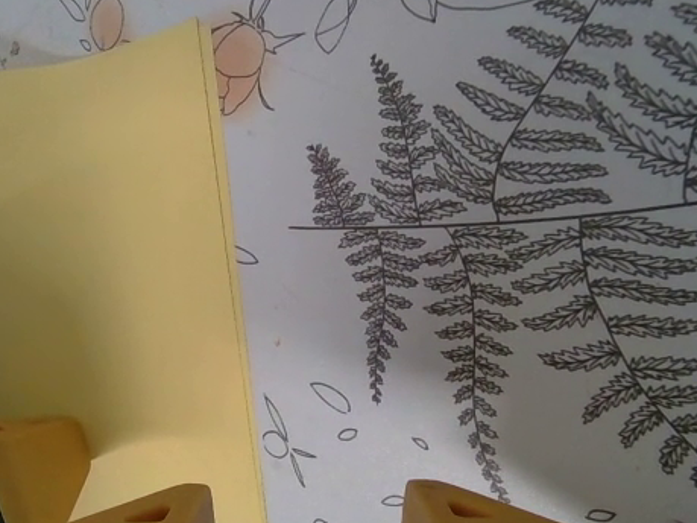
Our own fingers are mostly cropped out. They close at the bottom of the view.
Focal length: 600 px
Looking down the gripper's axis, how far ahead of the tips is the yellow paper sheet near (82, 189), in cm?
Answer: Still 7.9 cm.
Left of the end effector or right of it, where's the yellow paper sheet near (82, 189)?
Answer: Left.
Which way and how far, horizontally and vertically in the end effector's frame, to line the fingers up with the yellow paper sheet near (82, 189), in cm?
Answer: Go 5.7 cm to the left and 2.9 cm up.
